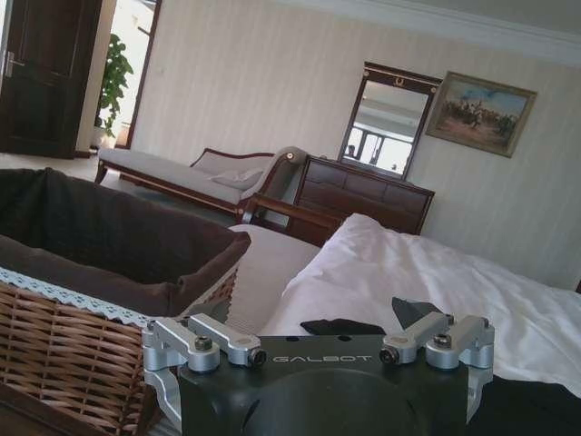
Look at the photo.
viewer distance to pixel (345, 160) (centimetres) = 355.3
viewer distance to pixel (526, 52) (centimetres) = 315.2
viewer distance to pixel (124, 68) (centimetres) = 488.8
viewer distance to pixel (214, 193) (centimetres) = 310.5
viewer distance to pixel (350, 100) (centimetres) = 350.8
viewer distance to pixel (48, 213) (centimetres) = 64.4
